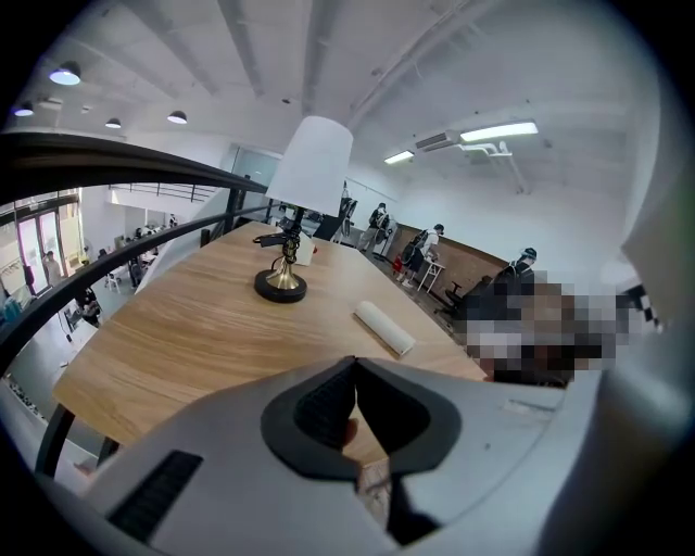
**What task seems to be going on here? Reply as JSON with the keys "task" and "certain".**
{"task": "using a gripper to handle items on a tabletop", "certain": false}

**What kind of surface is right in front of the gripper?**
It is a light brown wood-grain tabletop beside a black railing.

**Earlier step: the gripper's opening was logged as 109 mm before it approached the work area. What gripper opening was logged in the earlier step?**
109 mm

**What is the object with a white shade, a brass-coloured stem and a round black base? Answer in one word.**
Lamp

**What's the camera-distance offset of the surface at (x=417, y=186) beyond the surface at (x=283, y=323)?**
4.3m

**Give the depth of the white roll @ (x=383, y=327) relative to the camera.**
0.4m

